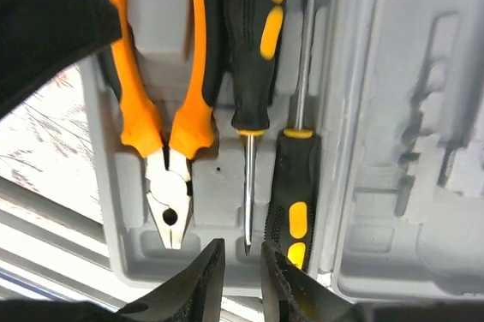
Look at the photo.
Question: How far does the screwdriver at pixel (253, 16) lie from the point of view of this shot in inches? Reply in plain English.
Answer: The depth is 5.2 inches.

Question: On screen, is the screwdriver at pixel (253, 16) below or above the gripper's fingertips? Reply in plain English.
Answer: In the photo, the screwdriver at pixel (253, 16) is above the gripper's fingertips.

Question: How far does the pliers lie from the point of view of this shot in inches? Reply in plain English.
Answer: The depth is 6.3 inches.

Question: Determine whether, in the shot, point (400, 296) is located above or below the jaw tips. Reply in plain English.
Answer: In the shot, point (400, 296) is below the jaw tips.

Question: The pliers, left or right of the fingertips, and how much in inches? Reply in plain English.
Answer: For the pliers: 0.9 inches left.

